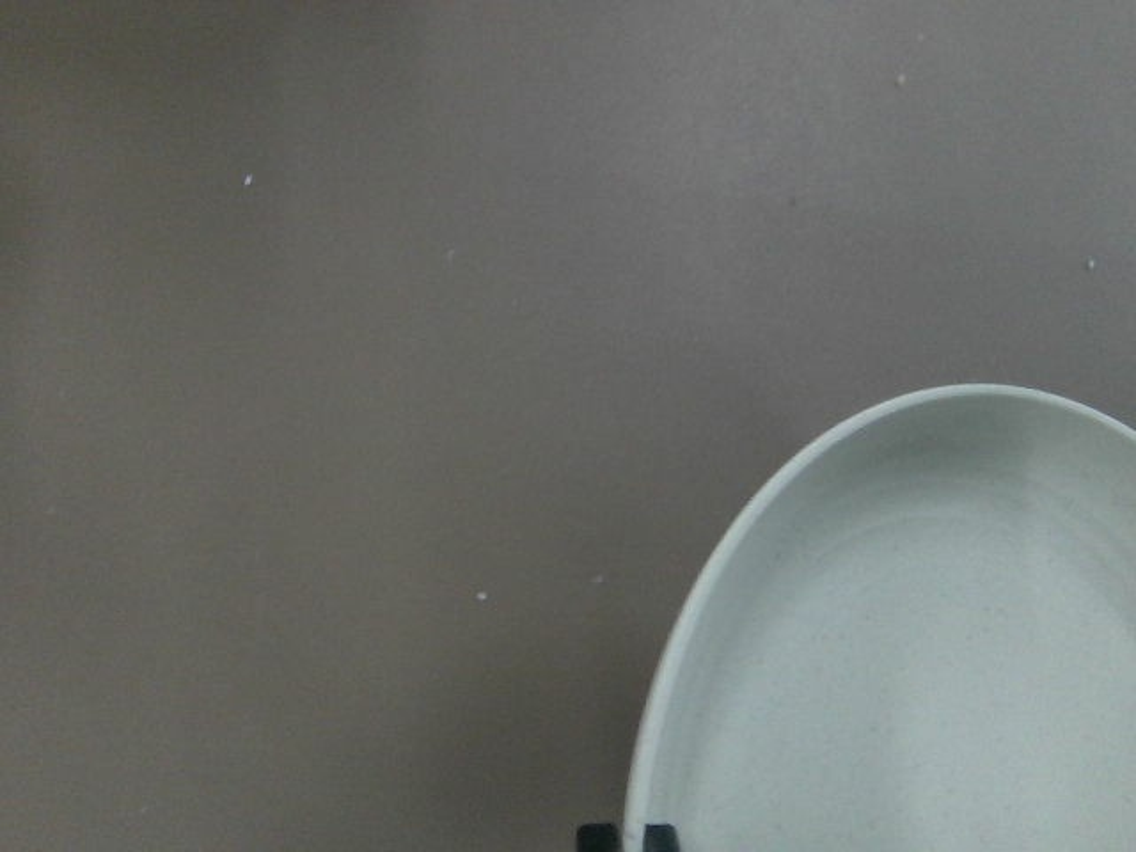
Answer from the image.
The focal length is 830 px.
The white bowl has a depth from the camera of 20.9 cm.
